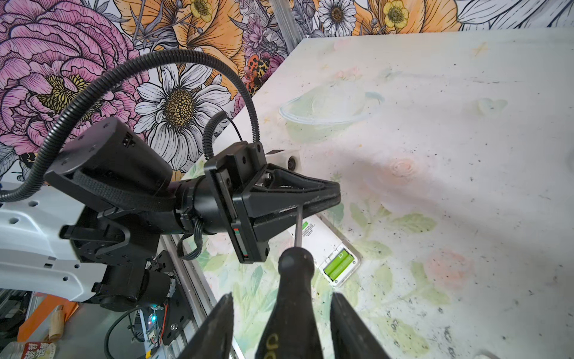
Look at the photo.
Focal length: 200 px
**Which gripper side, left or right, should face the white remote control at pixel [313, 236] for a sideways push, as the camera sees it?**
right

**Which direction should the white remote control at pixel [313, 236] be pushed, toward the camera or away from the camera, so it ends up the same distance from the lens as the screwdriver at pixel [299, 223]?**
toward the camera

**With two side-by-side cameras at this spot, which would have the bigger pixel offset between views: the white remote control at pixel [313, 236] or the screwdriver at pixel [299, 223]?**
the screwdriver

